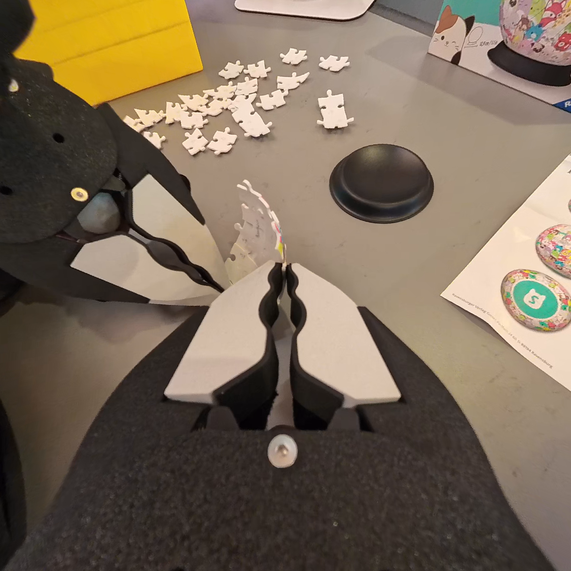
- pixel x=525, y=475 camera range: 13.1 cm
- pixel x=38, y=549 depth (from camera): 4.0 cm
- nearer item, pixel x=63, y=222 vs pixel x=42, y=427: pixel x=63, y=222
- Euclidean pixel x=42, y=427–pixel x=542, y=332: 34.8 cm
